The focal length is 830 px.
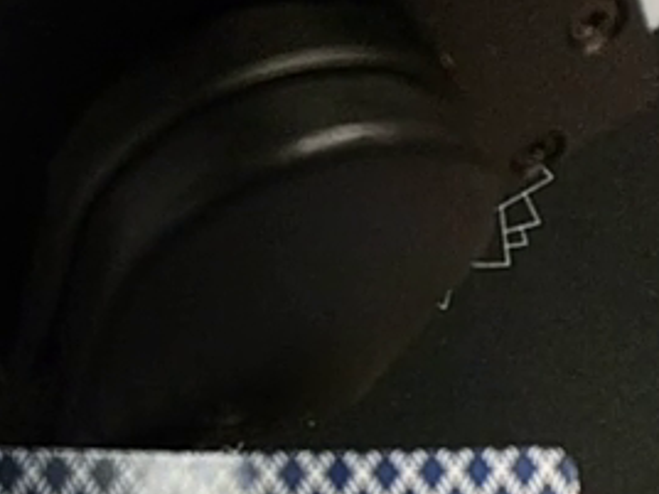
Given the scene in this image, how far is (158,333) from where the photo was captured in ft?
0.201

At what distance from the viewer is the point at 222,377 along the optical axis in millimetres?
70

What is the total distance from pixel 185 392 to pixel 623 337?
0.236 meters

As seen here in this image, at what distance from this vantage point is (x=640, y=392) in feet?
0.869

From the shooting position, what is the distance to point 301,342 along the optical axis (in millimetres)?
69

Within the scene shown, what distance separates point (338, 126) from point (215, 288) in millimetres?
15

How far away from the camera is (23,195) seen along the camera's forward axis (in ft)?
0.203

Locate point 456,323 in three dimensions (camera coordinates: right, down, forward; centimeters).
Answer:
(4.4, 2.6, 28.8)

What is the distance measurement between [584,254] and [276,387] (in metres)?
0.240

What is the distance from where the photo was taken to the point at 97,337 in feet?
0.198

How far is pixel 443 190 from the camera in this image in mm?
60

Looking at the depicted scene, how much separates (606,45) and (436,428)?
20.9 cm

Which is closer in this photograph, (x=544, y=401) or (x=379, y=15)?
(x=379, y=15)

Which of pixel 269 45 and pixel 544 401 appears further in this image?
pixel 544 401

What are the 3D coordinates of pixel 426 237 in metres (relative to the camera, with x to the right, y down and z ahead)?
(0.007, -0.001, 0.063)

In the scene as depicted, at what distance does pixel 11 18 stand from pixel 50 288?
0.023m

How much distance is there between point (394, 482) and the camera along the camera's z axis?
64 mm

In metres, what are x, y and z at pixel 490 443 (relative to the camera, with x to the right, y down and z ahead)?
(0.055, 0.065, 0.273)

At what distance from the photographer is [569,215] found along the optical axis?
0.993 feet

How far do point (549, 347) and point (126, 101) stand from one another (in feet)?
0.799

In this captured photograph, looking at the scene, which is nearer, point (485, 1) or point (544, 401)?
point (485, 1)
